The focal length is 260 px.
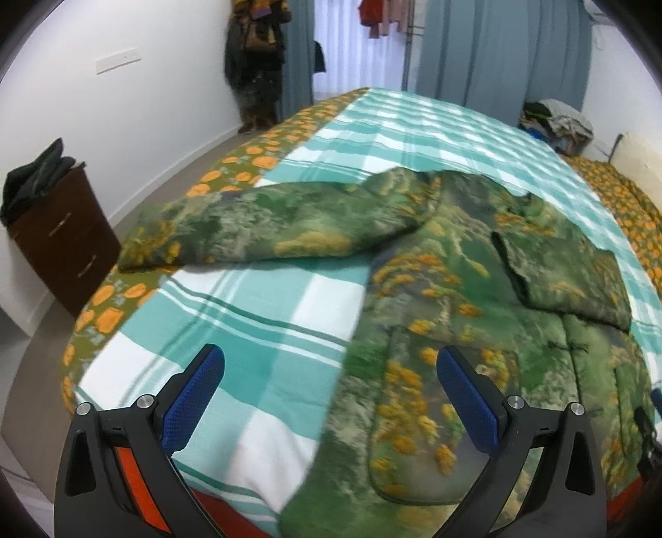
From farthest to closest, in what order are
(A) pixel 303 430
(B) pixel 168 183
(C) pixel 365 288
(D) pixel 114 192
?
(B) pixel 168 183, (D) pixel 114 192, (C) pixel 365 288, (A) pixel 303 430

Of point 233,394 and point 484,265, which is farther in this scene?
point 484,265

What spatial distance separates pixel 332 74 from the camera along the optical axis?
2.477 metres

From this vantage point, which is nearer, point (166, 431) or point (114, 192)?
point (166, 431)

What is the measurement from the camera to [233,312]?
0.246m

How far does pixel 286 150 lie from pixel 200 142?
171.4 cm

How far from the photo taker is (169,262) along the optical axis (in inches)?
10.92

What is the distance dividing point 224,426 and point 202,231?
9.11 inches

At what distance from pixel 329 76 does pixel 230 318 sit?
3.374 m

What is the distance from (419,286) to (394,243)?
7.0cm

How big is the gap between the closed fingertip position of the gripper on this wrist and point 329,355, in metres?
0.098

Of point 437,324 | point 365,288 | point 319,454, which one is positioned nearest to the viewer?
point 319,454

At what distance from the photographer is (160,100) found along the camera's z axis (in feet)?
3.719

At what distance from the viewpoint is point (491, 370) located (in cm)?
17.6

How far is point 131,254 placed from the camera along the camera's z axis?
270mm

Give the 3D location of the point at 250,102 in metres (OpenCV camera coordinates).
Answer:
(-0.700, -1.541, 1.851)

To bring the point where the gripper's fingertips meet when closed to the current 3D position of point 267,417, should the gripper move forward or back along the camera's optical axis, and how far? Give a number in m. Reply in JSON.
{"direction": "forward", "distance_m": 0.043}

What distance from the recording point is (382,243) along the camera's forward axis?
303mm

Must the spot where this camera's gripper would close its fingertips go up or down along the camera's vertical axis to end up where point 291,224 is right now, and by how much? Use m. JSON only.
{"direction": "up", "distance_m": 0.093}

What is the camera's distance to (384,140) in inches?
22.96

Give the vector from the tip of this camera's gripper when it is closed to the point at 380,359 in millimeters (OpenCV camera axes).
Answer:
(41, 31, 57)

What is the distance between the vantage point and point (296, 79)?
1.855m

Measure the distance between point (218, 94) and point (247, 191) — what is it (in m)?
2.000

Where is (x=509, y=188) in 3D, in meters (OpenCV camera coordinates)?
(0.447, -0.210, 0.487)

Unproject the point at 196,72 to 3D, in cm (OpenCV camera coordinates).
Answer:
(-97.9, -149.3, 126.9)

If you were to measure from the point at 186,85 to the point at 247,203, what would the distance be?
1.820m
